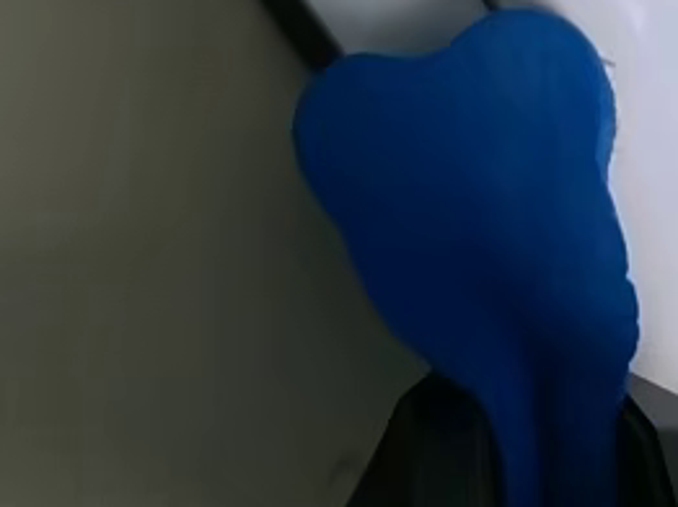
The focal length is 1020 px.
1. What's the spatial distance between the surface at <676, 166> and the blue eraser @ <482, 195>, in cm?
3.1 cm
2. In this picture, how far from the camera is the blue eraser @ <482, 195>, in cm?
11.1 cm
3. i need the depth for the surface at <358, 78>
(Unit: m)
0.113 m
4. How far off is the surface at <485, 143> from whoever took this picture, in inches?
4.4 in
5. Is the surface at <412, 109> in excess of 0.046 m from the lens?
yes
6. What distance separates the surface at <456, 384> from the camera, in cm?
10.7 cm
